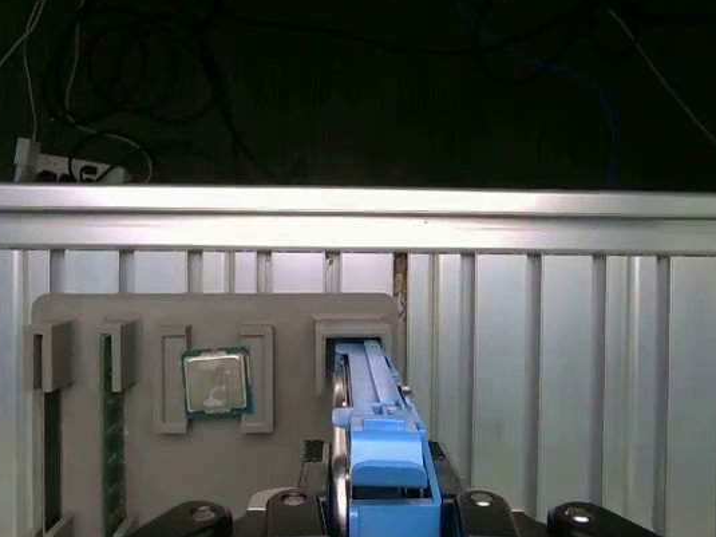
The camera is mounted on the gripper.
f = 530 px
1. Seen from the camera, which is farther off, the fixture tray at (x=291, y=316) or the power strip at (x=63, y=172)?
the power strip
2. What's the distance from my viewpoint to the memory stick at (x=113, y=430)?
about 28.2 cm
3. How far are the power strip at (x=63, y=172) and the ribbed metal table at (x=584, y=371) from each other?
about 109.4 cm
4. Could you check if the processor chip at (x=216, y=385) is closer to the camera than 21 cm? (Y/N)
N
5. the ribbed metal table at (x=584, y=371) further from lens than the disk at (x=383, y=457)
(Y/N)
Y
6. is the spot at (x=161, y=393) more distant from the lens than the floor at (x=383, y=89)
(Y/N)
N
